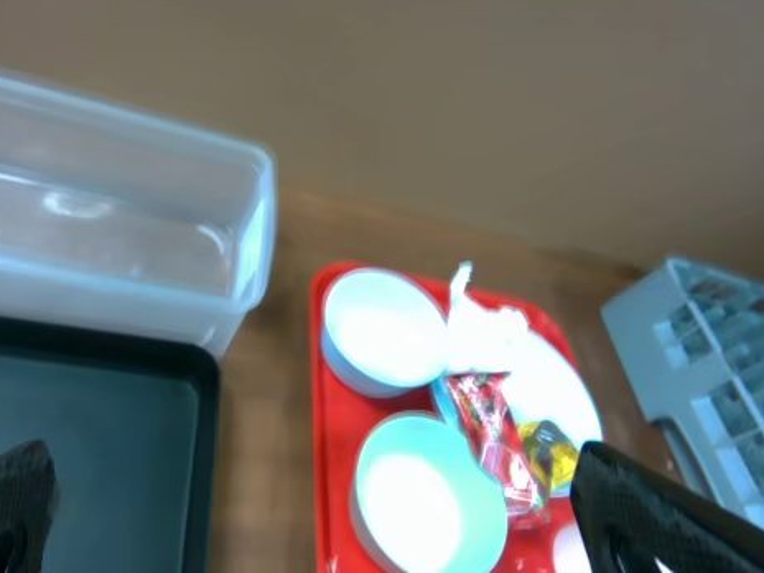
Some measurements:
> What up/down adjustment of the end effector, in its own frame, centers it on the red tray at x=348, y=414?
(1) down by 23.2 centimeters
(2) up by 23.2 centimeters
1
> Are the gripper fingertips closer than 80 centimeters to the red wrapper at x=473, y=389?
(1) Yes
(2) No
1
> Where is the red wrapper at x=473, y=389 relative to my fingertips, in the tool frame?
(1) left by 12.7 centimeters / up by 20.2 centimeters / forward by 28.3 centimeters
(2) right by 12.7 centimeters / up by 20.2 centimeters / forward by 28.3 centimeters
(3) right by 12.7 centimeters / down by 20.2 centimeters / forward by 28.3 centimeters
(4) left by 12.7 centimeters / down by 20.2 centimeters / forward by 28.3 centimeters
3
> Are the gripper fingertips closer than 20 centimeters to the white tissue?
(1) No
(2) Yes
1
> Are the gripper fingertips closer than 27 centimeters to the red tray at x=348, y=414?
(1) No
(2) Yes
1
